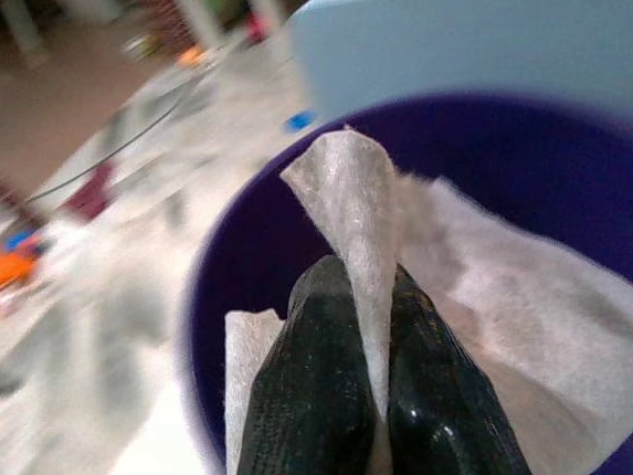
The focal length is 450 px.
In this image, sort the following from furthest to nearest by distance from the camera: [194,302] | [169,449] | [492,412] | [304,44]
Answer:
[169,449], [304,44], [194,302], [492,412]

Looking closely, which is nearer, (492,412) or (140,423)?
(492,412)

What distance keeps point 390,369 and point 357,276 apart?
1.5cm

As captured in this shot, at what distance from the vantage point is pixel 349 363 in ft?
0.200

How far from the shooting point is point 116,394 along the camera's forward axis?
0.936 m

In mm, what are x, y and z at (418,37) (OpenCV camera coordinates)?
(73, -145, 327)

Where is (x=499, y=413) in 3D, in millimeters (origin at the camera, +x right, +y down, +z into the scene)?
(24, 23, 60)

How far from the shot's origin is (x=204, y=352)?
246 millimetres

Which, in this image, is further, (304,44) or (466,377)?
(304,44)

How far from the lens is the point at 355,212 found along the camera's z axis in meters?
0.073

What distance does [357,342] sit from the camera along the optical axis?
6.4cm

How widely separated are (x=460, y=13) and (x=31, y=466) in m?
1.086

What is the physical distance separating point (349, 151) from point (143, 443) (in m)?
0.938

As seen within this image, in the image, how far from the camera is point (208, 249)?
273mm

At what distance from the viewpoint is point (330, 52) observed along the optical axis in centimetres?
36.9

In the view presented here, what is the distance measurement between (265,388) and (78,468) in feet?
3.337

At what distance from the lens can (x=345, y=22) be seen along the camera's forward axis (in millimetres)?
345

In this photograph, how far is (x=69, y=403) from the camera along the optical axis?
963mm

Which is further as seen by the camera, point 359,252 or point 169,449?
point 169,449

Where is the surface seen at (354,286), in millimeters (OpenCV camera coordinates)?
(6, 7, 69)

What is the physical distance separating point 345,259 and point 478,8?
0.290m

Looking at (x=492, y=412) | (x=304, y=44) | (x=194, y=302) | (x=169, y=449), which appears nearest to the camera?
(x=492, y=412)

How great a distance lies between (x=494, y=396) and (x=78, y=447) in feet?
3.429
